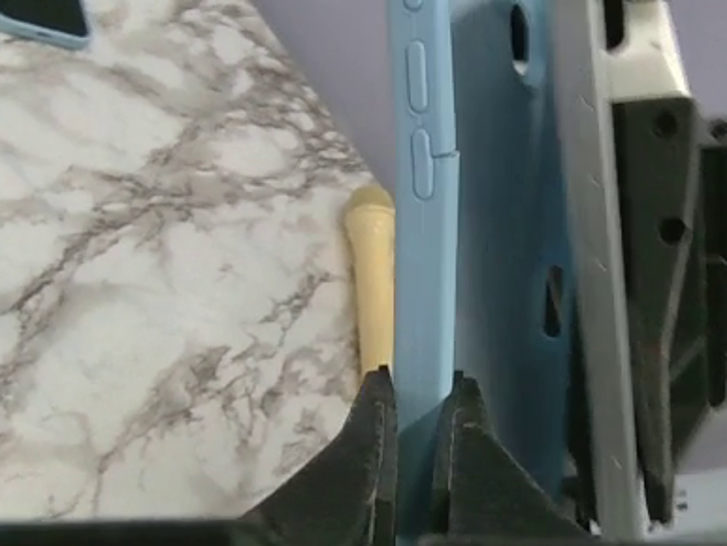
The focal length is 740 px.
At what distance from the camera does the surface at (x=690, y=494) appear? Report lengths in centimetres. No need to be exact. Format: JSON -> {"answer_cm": 46}
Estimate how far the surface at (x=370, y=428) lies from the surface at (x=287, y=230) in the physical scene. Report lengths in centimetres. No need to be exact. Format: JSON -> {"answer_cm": 56}
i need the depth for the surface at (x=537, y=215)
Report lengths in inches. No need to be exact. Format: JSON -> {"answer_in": 7}
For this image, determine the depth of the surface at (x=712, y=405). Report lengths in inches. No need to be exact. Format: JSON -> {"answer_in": 9}
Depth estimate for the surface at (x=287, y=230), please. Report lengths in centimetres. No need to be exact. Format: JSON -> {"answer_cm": 66}
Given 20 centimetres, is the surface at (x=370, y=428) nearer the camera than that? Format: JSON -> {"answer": true}
